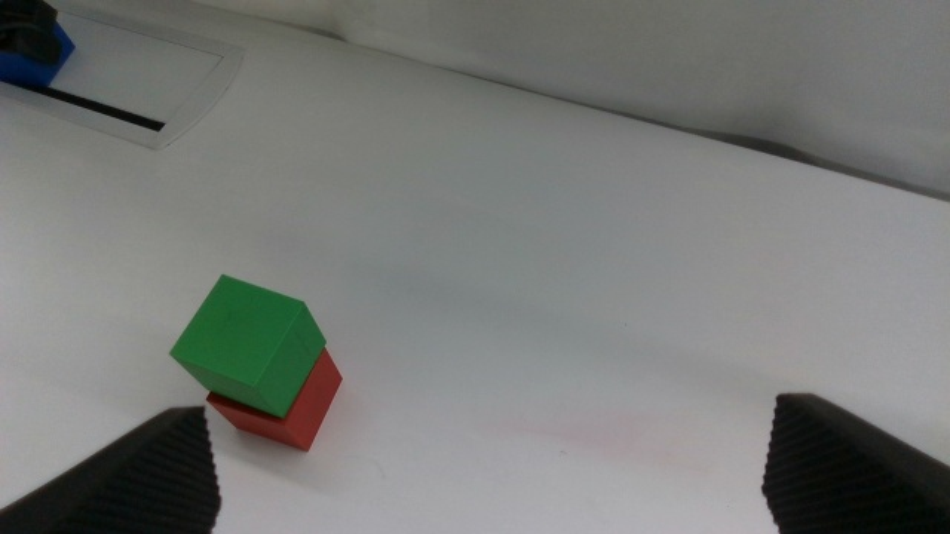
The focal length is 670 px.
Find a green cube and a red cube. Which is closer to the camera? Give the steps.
Green cube: at (253, 341), depth ≈ 33.4 cm
Red cube: at (291, 430), depth ≈ 38.2 cm
Comparison: 33.4 < 38.2
Answer: green cube
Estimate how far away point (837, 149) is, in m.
0.516
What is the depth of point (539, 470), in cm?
40.1
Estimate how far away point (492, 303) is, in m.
0.461
